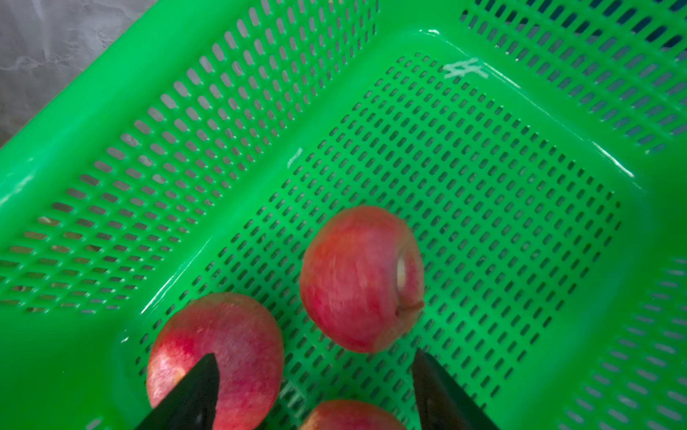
the green basket at (528,183) camera range:
0.185 metres
camera depth of point (411,379):
0.163 metres
measured depth of point (84,55):
0.210 metres
measured depth of point (380,182):
0.183 metres
distance camera to point (598,167):
0.187 metres
distance from the green basket at (528,183) to point (533,175):
0.007 metres
straight-line distance point (380,182) to point (216,176):
0.101 metres
